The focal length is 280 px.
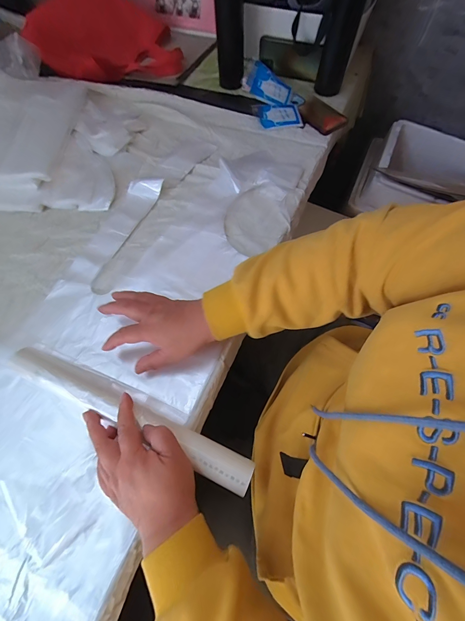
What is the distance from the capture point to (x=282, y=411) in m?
0.399

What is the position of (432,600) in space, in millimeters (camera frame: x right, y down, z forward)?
(104, 150, 147)

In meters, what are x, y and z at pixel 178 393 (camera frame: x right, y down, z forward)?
(-0.076, 0.117, 0.400)

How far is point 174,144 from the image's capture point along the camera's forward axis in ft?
2.027

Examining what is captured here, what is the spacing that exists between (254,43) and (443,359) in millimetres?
814

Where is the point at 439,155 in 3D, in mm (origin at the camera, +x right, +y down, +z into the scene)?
(601, -449, 822)

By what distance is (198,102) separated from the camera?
0.662 metres

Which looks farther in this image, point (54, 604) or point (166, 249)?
point (166, 249)

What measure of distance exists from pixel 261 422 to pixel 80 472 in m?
0.249

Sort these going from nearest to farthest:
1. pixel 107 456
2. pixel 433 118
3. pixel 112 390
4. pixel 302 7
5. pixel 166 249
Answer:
pixel 107 456 < pixel 112 390 < pixel 166 249 < pixel 302 7 < pixel 433 118

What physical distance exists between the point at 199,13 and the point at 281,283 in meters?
0.906

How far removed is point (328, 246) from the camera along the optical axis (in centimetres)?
30.7

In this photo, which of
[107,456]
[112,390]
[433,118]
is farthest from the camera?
[433,118]

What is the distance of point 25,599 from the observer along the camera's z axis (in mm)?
309

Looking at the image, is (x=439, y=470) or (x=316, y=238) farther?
(x=316, y=238)

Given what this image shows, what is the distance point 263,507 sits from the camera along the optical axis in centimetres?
35.8

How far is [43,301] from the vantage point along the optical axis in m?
0.462

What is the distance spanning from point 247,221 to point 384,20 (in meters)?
0.569

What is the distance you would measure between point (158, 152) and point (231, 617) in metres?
0.721

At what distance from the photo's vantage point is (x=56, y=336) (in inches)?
17.24

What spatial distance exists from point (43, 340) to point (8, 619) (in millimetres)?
315

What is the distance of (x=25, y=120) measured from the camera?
567mm

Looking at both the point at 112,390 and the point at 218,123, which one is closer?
the point at 112,390
